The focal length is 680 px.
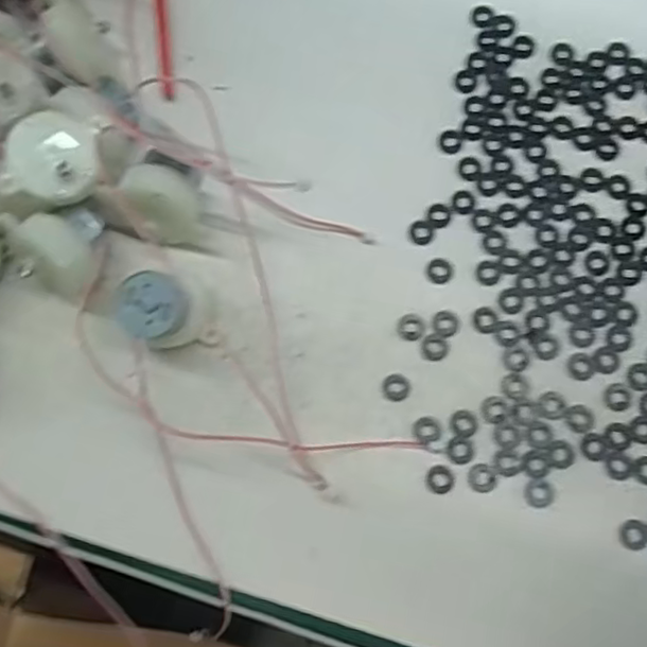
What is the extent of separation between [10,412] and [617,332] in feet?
0.781

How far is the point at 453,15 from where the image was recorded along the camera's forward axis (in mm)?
303

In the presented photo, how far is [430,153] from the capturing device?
0.945 feet

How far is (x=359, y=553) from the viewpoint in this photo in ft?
0.809

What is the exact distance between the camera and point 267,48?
307 mm

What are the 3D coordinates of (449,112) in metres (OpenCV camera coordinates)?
(0.053, -0.088, 0.292)

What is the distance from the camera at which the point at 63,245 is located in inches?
10.34

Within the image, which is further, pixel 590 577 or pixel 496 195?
pixel 496 195

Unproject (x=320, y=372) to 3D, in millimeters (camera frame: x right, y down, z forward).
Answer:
(-1, 20, 267)

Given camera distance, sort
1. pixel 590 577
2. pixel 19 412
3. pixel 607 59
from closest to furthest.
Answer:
pixel 590 577 → pixel 19 412 → pixel 607 59

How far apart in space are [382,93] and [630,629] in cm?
23.2

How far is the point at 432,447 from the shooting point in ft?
0.836

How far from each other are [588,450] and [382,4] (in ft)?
0.689

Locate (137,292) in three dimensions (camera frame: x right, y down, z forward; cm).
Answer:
(-6.7, -1.1, 24.8)

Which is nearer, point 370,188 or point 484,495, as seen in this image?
point 484,495

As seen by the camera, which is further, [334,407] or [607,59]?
[607,59]

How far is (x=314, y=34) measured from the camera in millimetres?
309

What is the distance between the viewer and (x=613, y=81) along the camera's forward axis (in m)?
0.292

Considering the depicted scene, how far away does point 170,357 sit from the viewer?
269 mm

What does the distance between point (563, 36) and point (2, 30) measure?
233 mm

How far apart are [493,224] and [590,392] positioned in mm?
77

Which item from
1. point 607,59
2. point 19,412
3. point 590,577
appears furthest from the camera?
point 607,59

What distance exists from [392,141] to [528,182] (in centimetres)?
5.9
